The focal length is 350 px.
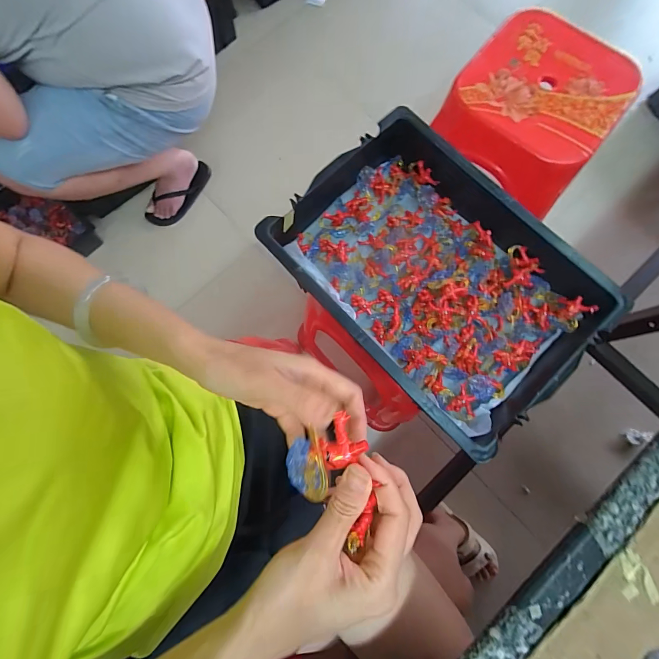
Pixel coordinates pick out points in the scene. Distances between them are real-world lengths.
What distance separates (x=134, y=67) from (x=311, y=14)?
109.5cm

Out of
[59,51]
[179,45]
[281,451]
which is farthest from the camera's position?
[179,45]

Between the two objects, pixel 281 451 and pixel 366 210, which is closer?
pixel 281 451

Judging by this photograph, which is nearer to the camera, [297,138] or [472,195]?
[472,195]

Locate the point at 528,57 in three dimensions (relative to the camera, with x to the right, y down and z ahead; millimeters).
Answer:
(392, -535, 681)

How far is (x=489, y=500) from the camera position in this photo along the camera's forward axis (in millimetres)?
995

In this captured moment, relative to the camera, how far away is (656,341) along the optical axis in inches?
44.25

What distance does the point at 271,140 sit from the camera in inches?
57.18

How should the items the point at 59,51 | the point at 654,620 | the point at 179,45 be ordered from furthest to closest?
the point at 179,45 > the point at 59,51 > the point at 654,620

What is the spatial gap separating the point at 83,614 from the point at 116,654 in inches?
5.19

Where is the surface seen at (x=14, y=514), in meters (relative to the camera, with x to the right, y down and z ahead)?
(-0.161, 0.095, 0.178)

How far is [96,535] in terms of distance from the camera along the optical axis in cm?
22.8

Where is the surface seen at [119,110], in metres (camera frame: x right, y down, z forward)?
(-0.474, -0.496, 0.784)

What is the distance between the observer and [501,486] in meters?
1.01

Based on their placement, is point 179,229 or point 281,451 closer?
point 281,451

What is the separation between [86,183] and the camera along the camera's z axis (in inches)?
34.34

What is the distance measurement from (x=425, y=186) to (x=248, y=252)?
69.5cm

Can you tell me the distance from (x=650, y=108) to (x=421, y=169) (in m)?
1.32

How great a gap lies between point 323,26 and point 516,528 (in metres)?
1.96

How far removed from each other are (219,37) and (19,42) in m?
0.93

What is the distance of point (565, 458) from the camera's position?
97.7 cm

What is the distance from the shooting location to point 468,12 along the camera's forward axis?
4.423 feet

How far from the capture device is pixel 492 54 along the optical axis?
68.1cm
